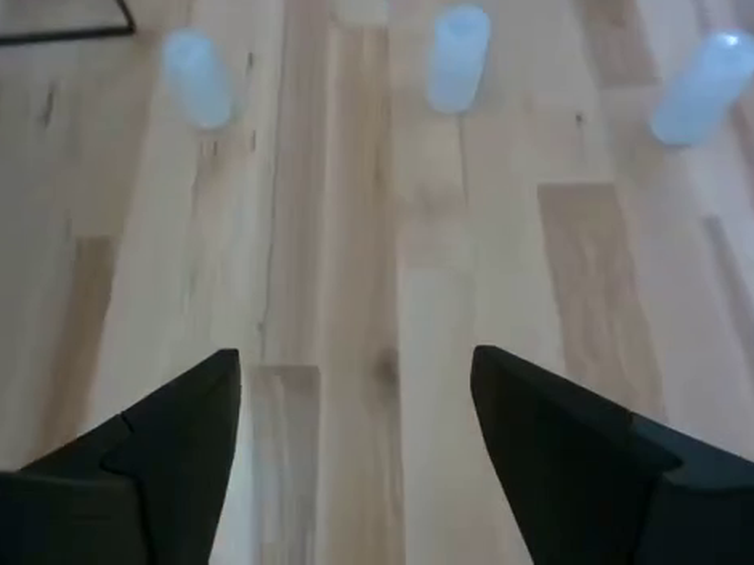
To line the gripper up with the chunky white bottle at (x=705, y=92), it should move 8.3 inches right and 2.2 inches up.
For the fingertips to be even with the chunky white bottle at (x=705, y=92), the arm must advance 8.2 inches.
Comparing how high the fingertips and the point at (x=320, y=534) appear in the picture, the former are higher.
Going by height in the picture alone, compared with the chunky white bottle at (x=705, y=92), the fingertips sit lower.
